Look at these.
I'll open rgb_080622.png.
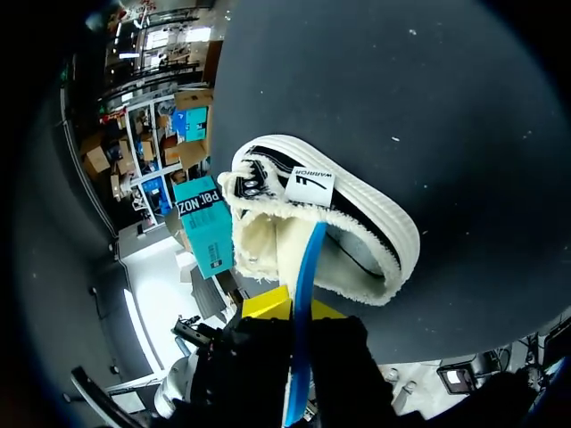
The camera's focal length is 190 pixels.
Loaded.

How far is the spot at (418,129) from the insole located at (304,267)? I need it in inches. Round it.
5

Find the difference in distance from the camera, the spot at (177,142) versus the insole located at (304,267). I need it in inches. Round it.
77

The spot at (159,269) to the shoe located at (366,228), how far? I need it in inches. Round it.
159

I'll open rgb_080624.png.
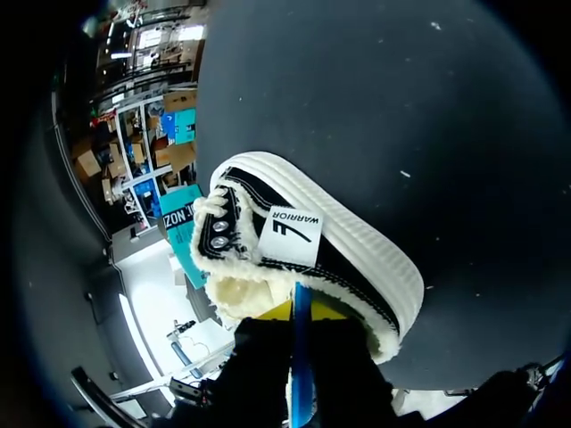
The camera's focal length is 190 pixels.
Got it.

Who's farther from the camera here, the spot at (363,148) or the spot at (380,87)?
spot at (363,148)

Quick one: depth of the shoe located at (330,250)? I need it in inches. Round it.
4

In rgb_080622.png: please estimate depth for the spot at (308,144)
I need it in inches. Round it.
8

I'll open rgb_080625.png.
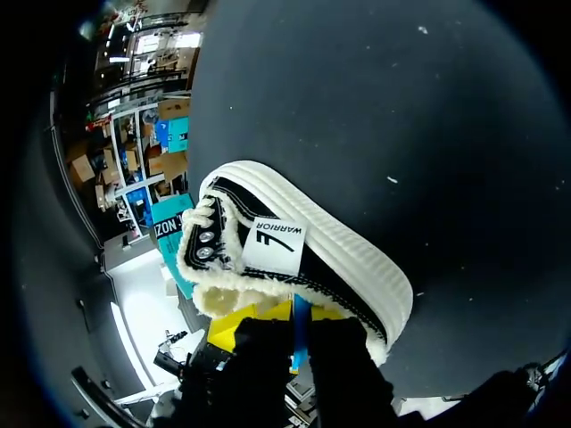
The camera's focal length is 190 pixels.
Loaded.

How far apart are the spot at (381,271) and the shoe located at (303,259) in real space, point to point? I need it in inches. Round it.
2

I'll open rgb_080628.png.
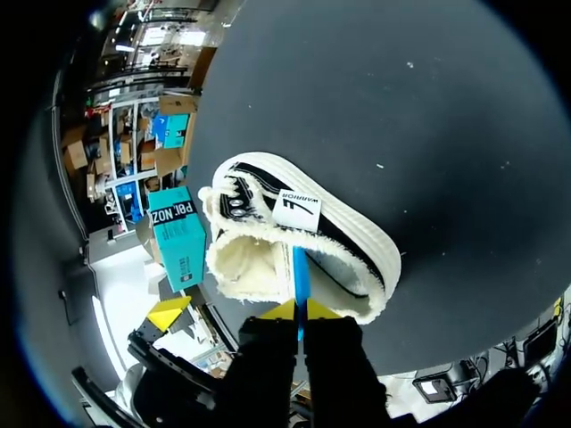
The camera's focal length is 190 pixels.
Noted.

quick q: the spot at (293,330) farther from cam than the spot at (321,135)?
nope

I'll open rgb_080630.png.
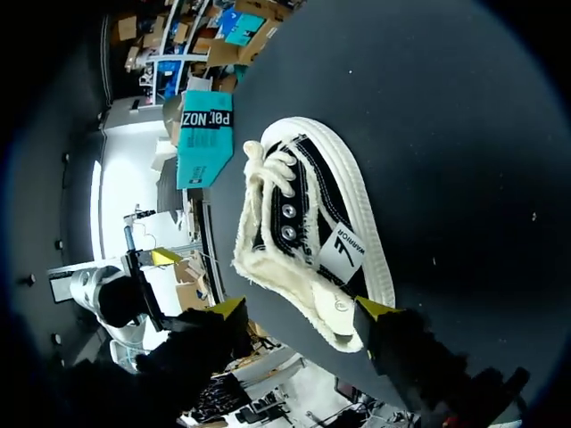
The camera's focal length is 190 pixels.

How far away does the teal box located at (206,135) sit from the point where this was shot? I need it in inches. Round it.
16

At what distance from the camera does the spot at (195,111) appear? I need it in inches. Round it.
15

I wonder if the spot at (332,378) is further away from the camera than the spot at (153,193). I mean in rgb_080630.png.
nope

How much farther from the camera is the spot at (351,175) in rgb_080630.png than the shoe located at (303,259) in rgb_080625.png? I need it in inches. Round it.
2

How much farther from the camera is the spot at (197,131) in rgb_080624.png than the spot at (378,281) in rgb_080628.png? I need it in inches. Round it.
11

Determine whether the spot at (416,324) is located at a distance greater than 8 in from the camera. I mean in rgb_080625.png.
nope

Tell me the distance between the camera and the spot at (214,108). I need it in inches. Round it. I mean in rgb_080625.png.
9

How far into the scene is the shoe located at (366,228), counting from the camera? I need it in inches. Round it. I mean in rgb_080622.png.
5

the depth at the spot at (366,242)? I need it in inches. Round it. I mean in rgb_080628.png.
5

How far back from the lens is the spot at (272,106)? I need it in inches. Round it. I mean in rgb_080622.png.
9

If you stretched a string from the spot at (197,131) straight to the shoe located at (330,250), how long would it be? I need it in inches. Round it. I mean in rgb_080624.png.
19

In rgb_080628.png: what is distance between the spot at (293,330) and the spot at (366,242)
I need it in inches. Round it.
3

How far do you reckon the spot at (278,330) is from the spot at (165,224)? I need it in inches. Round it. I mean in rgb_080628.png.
20

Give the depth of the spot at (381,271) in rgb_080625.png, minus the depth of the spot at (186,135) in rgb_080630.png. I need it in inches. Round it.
-10

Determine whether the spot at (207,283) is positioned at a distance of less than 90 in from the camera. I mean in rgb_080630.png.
yep

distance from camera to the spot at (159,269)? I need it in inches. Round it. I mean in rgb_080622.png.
114

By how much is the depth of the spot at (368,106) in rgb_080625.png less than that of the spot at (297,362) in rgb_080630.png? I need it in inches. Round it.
57

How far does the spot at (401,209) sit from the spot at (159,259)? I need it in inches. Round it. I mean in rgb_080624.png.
162

